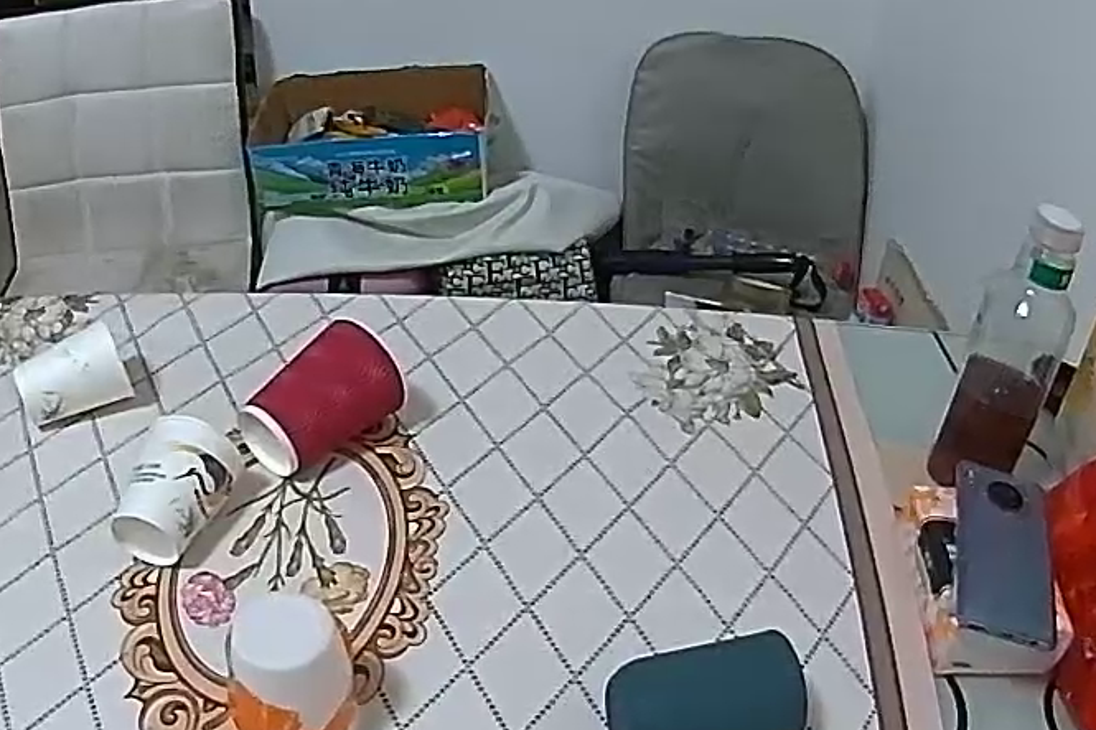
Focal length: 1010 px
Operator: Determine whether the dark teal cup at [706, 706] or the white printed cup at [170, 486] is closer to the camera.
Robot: the dark teal cup
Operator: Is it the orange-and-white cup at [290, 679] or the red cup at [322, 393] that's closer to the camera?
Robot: the orange-and-white cup
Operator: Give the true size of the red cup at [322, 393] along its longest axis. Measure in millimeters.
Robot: roughly 141mm
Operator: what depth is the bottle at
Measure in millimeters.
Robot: roughly 665mm
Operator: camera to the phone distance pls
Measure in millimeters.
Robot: roughly 649mm
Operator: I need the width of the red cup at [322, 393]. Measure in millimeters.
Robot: roughly 83mm
